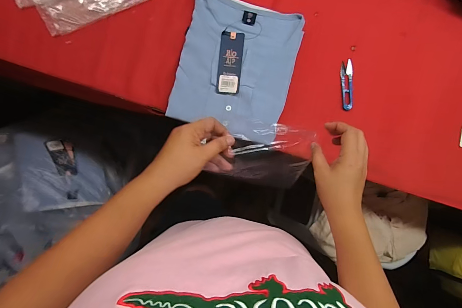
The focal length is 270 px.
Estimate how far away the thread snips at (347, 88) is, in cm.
56.6
